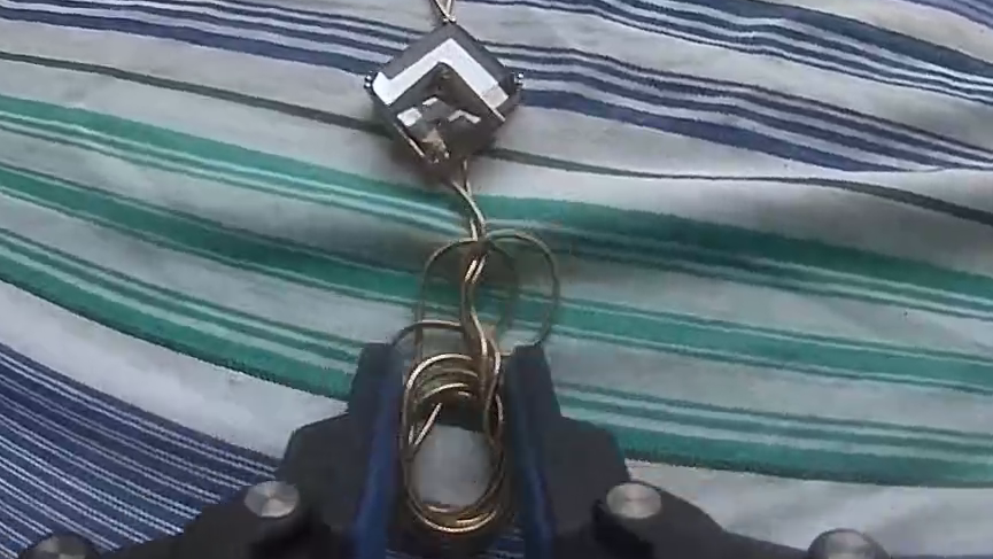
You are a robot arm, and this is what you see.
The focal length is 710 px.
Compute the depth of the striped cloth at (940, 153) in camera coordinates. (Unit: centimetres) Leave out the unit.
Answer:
14.1
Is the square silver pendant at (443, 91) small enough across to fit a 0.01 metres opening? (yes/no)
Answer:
no
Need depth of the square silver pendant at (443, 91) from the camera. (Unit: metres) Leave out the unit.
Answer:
0.151
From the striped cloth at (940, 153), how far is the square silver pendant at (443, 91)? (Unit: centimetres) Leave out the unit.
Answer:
12.1
